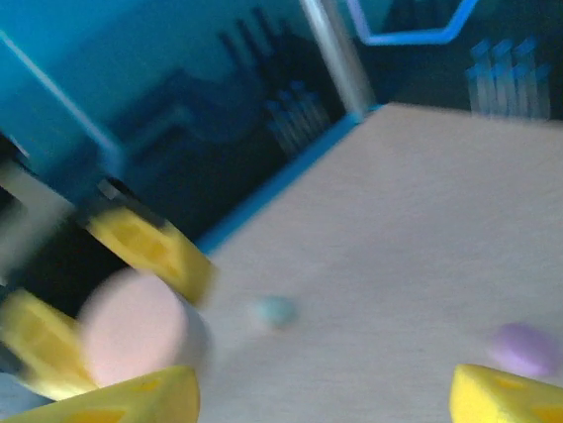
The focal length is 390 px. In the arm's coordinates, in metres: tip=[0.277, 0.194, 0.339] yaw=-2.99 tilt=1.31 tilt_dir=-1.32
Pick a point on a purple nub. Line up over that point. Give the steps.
Purple nub: at (524, 348)
Where the gripper would land: below the picture
Offset right in the picture ~ 0.104 m
Offset up in the picture ~ 0.162 m
Picture right, in the arm's axes = (cos(yaw), sin(yaw)) = (cos(-2.99), sin(-2.99)) = (-0.989, -0.151)
Picture up, in the arm's axes = (-sin(yaw), cos(yaw)) = (0.151, -0.989)
Move = offset right * picture right + offset up * picture up = 0.104 * (-0.989, -0.151) + 0.162 * (0.151, -0.989) = (-0.078, -0.176) m
Target = tip + move = (0.277, 0.194) + (-0.078, -0.176) = (0.199, 0.018) m
Length of the move = sqrt((-0.078)**2 + (-0.176)**2) = 0.193 m
Lined up to begin with (within 0.02 m)? 0.193 >= 0.02, so no
